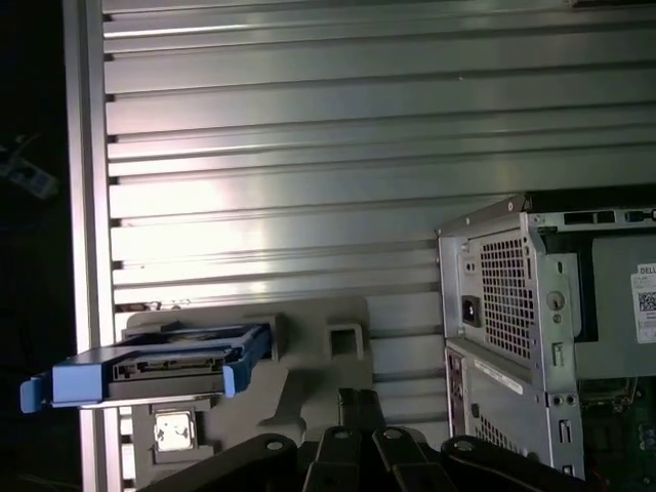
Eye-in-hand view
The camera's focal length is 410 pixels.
Between the grey fixture at x=319, y=359 and the disk at x=155, y=363, the more distant from the lens is the grey fixture.
Out of the ribbed metal tabletop at x=309, y=154 and the point at x=230, y=338, closest to the camera is the point at x=230, y=338.
The distance from the camera to the point at x=167, y=183 is 38 cm.
Straight-line distance, the point at x=167, y=183 to the point at x=230, y=338: 18 cm.
Seen from the camera, the point at x=22, y=171 lies at a depth of 119 cm.
Looking through the camera, the point at x=325, y=283 is about 37 cm away.
